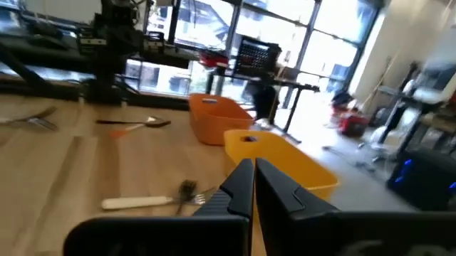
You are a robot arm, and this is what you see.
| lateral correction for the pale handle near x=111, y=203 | left |
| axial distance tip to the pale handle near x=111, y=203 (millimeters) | 160 |
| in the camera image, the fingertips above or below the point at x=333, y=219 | above |
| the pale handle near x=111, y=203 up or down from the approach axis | down |
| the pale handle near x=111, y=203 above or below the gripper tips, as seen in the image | below |
